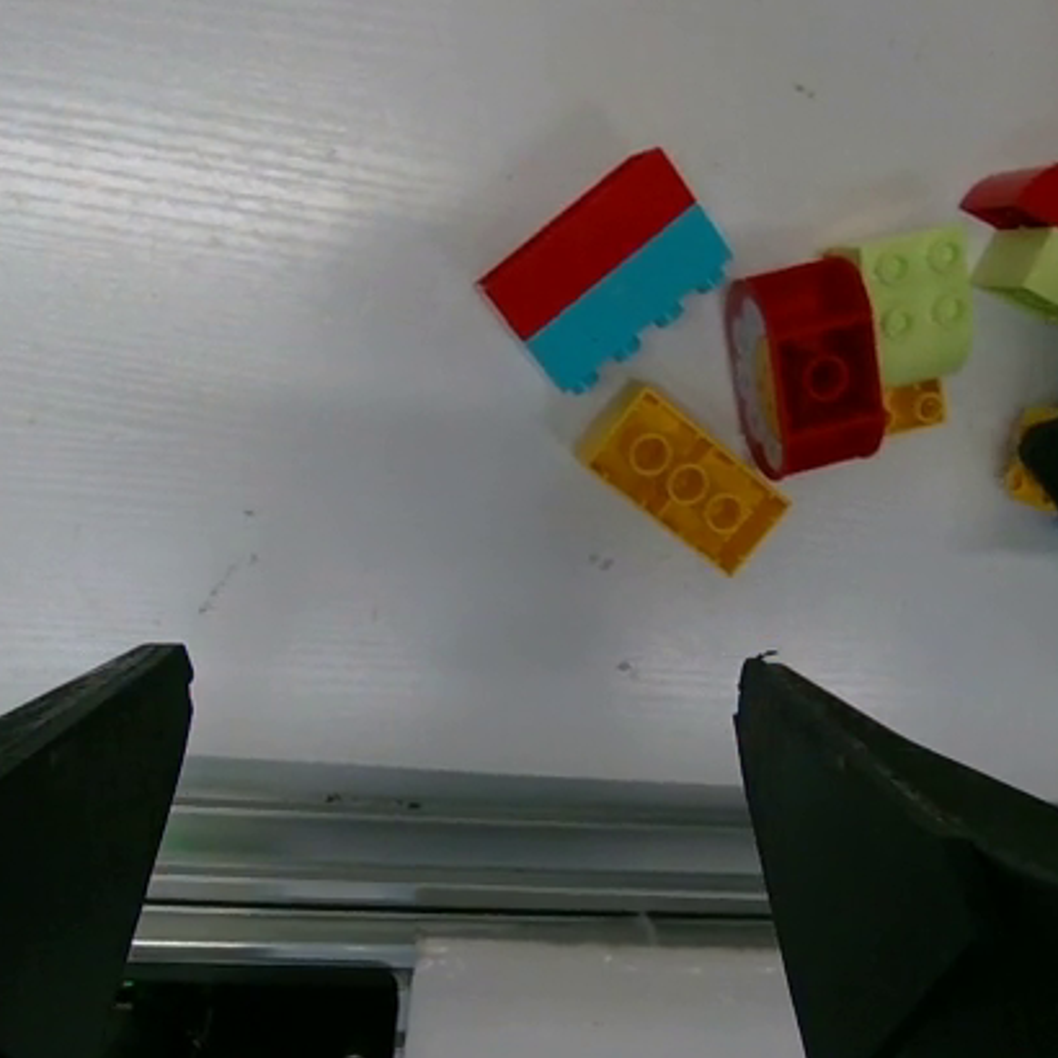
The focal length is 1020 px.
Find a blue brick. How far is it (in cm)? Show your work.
Position in the image: (685, 256)
Edge pixels: (548, 371), (719, 234)
Span in pixels = √((719 − 548)² + (371 − 234)²) = 219 px
Actual span ≈ 6.2 cm
Depth = focal length × actual span ÷ span in pixels = 1020 × 6.2 ÷ 219 = 28.9 cm
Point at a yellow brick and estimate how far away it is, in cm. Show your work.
Position in the image: (643, 447)
Edge pixels: (604, 413), (759, 541)
Span in pixels = √((759 − 604)² + (541 − 413)²) = 201 px
Actual span ≈ 6.6 cm
Depth = focal length × actual span ÷ span in pixels = 1020 × 6.6 ÷ 201 = 33.5 cm
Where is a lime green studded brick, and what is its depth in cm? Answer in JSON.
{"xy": [1046, 269], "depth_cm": 30.3}
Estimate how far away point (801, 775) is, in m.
0.117
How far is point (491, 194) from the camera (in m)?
0.308
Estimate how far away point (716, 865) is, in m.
0.408
